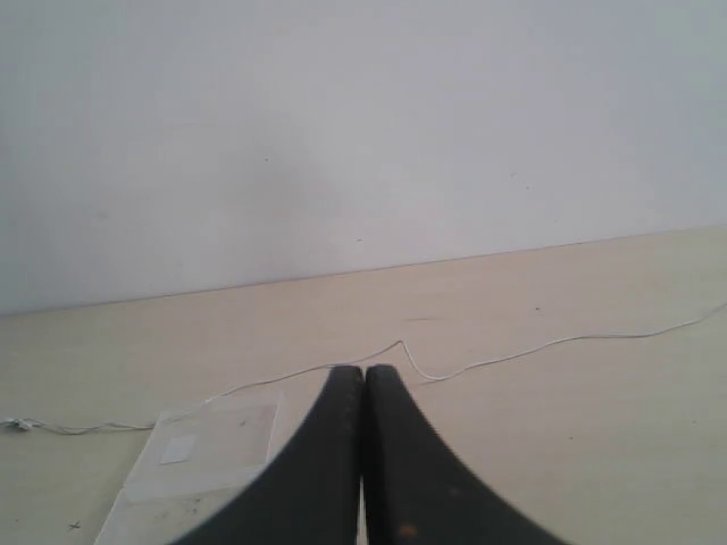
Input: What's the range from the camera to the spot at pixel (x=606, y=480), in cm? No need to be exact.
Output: Approx. 36 cm
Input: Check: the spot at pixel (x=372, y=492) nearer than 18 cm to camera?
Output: Yes
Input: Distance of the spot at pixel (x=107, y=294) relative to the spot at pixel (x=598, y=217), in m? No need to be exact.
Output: Approx. 0.66 m
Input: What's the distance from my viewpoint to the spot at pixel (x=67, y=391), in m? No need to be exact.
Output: Approx. 0.59 m
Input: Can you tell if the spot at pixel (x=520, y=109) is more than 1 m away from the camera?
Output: No
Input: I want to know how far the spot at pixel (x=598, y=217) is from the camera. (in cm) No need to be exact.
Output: Approx. 67 cm
